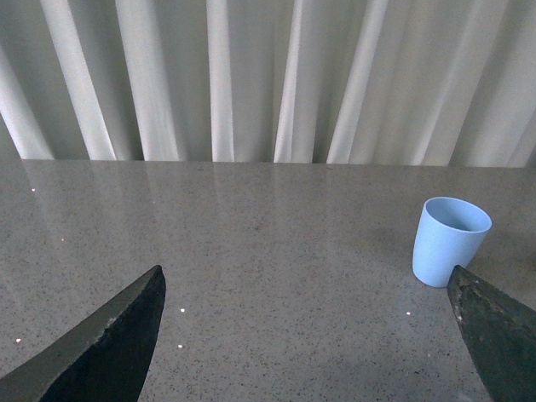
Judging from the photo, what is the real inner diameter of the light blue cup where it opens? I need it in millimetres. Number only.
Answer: 70
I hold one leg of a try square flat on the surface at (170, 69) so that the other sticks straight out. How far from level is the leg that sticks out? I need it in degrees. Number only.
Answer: 1
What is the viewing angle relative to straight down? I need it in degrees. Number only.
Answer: 59
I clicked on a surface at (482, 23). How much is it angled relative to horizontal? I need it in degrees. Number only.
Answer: 85
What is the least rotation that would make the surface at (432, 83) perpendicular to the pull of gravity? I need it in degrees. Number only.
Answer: 86
